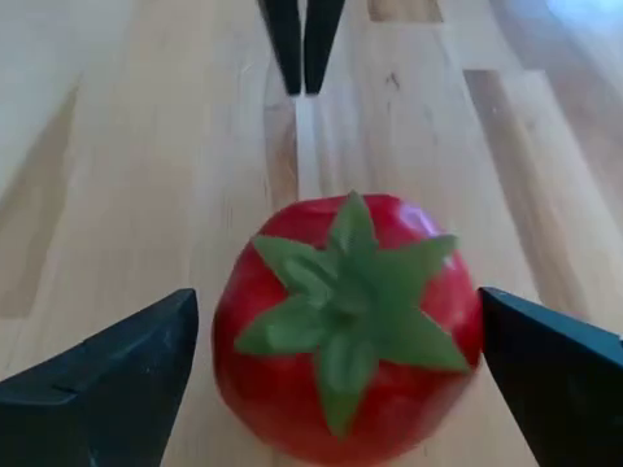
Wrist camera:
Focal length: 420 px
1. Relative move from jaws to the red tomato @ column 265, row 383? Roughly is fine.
18 millimeters left, 4 millimeters down, 25 millimeters back
